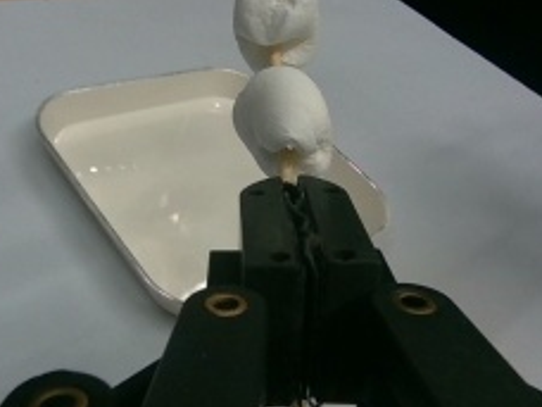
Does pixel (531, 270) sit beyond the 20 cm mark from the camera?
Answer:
yes
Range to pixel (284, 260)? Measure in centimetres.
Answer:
Somewhere near 7.9 cm.
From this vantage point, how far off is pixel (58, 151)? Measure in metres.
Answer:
Estimated at 0.234 m.
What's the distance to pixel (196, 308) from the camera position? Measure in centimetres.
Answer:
That's 7.0 cm.
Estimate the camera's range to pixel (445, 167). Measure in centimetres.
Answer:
Its depth is about 37.2 cm.
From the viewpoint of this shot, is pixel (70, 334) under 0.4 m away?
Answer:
yes
